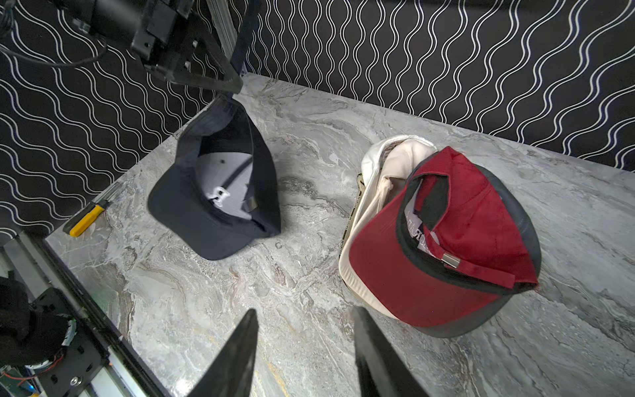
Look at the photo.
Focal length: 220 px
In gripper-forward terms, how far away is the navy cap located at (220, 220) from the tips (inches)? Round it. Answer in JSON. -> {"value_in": 9}
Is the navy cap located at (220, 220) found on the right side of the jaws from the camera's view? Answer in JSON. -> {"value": false}
